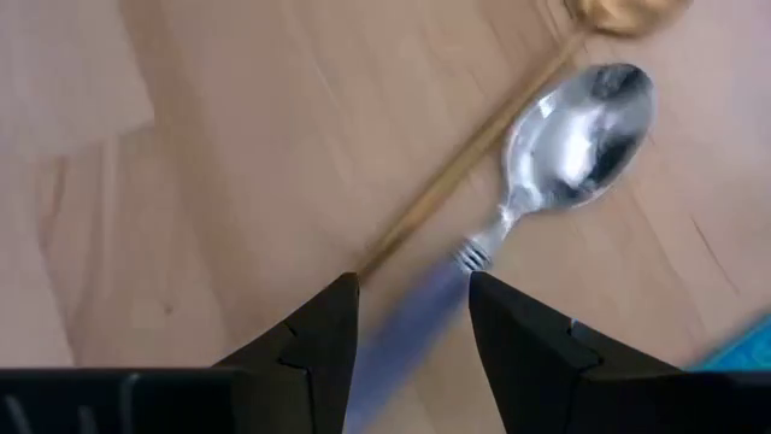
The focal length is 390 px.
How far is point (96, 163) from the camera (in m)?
0.13
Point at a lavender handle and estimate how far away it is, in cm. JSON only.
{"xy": [392, 353], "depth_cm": 12.0}
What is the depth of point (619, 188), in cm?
13.3
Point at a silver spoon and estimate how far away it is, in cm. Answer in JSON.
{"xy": [574, 140], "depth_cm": 12.3}
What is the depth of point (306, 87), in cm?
13.4
